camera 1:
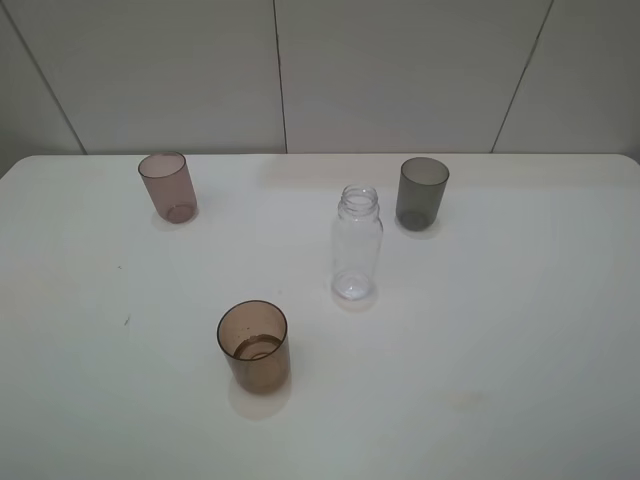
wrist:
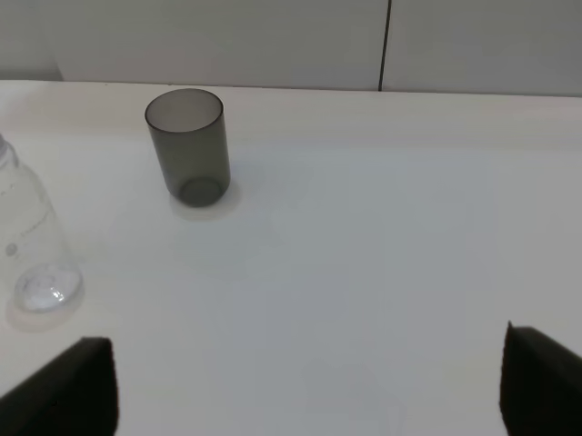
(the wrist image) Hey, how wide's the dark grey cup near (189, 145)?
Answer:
6.2 cm.
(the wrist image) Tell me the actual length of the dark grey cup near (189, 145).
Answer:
10.7 cm.
